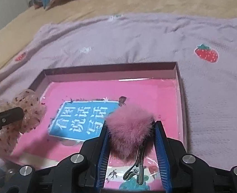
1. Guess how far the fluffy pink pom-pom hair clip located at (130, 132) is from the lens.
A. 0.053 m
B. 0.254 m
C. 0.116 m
C.
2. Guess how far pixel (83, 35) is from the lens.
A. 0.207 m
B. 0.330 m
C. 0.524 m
C.
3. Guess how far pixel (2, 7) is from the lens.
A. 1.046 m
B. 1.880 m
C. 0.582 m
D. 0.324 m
B.
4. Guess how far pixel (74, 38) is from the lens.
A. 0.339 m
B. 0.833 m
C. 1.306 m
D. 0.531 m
D.
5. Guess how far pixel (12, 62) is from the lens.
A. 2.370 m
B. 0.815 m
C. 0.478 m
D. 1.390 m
C.
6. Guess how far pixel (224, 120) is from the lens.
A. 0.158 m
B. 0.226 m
B.
